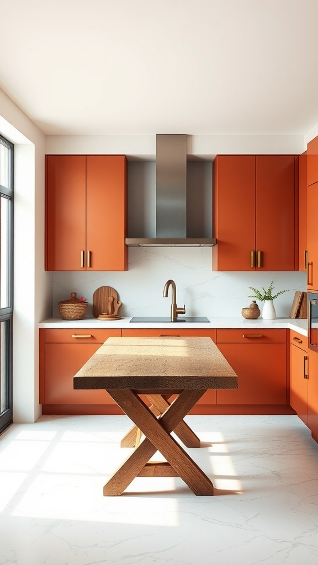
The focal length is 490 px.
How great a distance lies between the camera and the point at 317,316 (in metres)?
3.40

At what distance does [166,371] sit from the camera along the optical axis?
2547 mm

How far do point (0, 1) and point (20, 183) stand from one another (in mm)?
2037

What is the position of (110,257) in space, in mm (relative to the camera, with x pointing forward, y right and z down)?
(4633, -461, -240)

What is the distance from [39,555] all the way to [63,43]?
2.67 meters

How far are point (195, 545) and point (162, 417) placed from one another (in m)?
0.72

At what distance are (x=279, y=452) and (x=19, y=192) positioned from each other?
3.01 m

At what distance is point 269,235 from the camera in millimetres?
4621

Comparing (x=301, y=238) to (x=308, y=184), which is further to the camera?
(x=301, y=238)

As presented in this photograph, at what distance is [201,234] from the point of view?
4.99 meters

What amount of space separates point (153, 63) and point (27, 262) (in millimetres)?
2057

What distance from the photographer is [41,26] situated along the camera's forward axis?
2.56 m

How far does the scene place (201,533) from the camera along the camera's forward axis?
2443mm

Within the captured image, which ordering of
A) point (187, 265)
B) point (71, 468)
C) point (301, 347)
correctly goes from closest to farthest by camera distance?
point (71, 468), point (301, 347), point (187, 265)

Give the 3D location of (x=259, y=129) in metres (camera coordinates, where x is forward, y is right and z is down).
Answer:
(4.44, 0.92, -1.40)

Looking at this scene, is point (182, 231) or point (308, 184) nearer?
point (308, 184)

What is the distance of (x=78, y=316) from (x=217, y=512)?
246 cm

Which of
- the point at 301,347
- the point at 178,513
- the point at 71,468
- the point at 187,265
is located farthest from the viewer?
the point at 187,265

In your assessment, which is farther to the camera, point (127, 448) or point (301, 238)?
point (301, 238)

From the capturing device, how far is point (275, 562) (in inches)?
86.0

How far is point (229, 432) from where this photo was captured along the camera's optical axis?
397 cm

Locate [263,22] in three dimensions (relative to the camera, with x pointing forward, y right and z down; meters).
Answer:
(2.52, 0.54, -1.35)

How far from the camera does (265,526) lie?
8.21 ft
